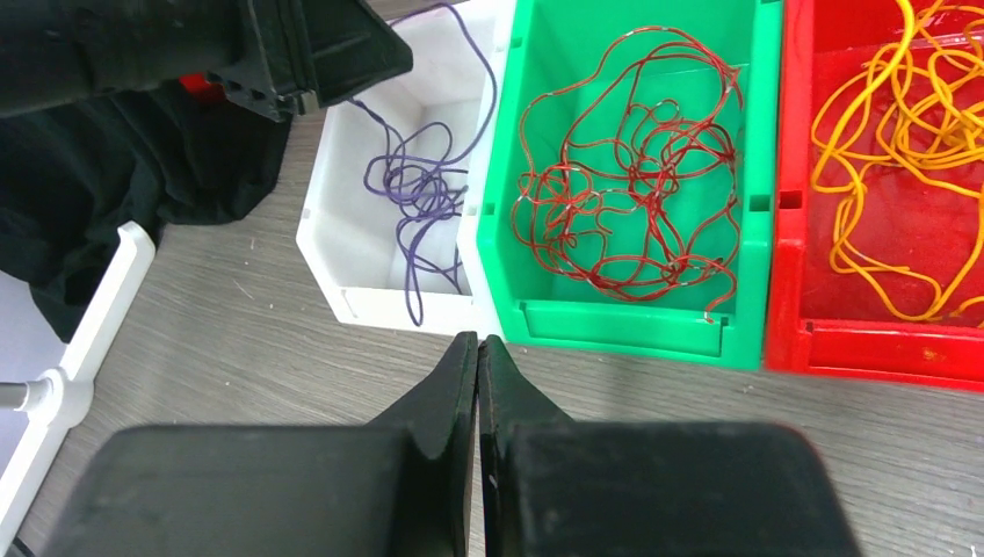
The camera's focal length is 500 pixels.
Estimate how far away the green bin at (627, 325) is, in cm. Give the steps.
True size ≈ 11.9 cm
Edges: (491, 158), (774, 185)
Size in pixels = √((774 − 491)² + (185 − 158)²) = 284 px
Depth = focal length × true size ÷ size in pixels = 500 × 11.9 ÷ 284 = 21.0 cm
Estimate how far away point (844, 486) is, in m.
0.213
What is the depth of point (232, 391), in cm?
39.9
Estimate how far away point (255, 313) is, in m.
0.408
